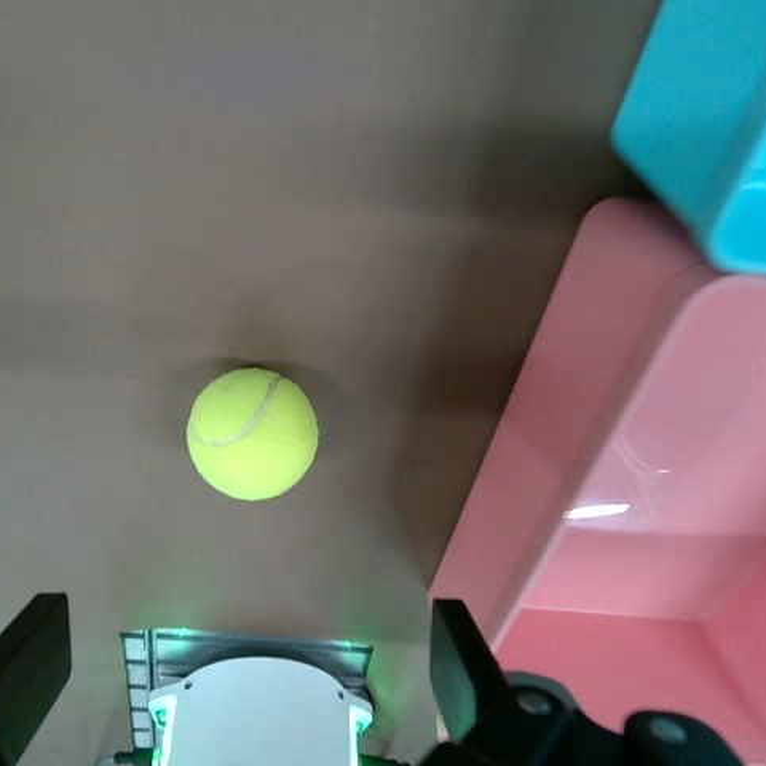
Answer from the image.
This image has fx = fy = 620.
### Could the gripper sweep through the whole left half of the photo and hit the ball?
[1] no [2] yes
[2]

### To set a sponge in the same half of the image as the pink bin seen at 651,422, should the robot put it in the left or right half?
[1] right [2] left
[1]

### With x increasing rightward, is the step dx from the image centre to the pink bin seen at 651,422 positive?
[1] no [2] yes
[2]

